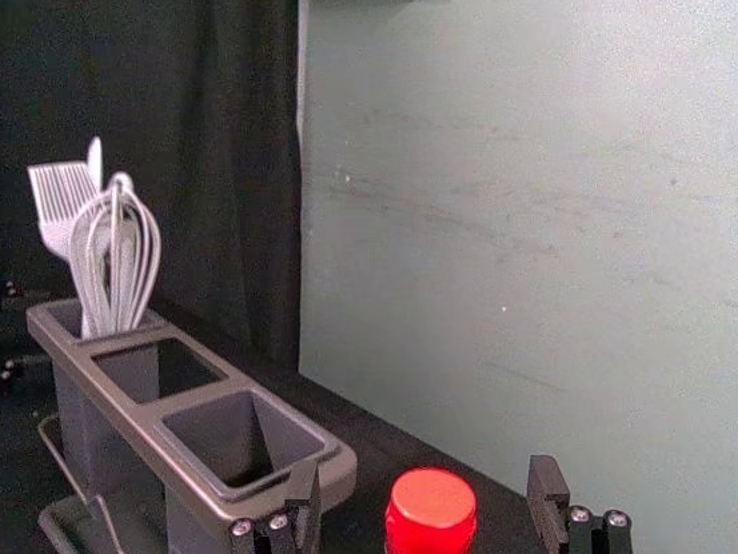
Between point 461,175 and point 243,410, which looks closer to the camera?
point 243,410

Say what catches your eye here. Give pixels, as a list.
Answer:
- red cap (430, 519)

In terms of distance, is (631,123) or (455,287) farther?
(455,287)

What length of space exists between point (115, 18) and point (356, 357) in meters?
0.66

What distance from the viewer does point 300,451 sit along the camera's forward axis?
0.22 metres

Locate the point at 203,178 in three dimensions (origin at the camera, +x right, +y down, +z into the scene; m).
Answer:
(-0.286, -0.171, 0.922)

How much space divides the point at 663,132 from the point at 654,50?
3.58 inches

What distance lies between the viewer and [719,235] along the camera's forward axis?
0.56m

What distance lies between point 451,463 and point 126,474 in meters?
0.26

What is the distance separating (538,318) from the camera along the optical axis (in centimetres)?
72.1

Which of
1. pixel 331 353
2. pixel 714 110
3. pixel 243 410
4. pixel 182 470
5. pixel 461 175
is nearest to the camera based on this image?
pixel 182 470

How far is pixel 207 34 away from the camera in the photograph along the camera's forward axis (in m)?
0.85

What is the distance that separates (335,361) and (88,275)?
74.9 cm

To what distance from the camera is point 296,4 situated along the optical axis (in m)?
0.89

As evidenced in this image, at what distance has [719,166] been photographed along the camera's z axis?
0.55 metres

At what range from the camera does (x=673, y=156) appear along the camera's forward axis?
0.58 metres

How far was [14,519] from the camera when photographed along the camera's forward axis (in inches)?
14.62

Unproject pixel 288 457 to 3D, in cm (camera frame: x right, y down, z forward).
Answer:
(-3.5, 7.8, 22.8)
